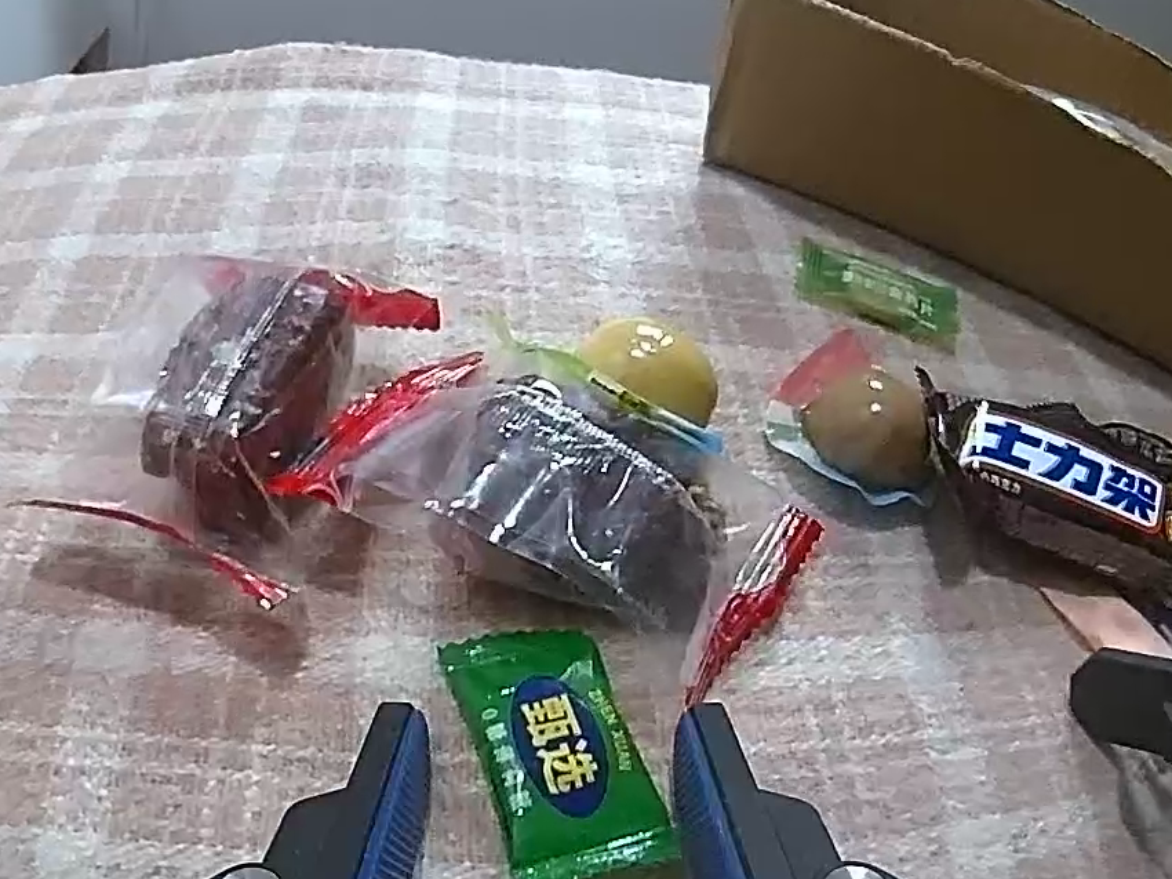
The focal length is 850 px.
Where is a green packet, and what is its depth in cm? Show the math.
Location: (579, 809)
Edges: (488, 776), (626, 729)
Span in pixels = √((626 - 488)² + (776 - 729)²) = 146 px
Real span ≈ 2.2 cm
Depth = focal length × real span / span in pixels = 850 × 2.2 / 146 = 12.8 cm
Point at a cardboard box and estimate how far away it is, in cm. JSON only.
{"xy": [879, 61], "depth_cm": 19.4}
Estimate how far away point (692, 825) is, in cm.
10.4
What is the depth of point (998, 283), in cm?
23.3
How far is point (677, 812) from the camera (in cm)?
11.3
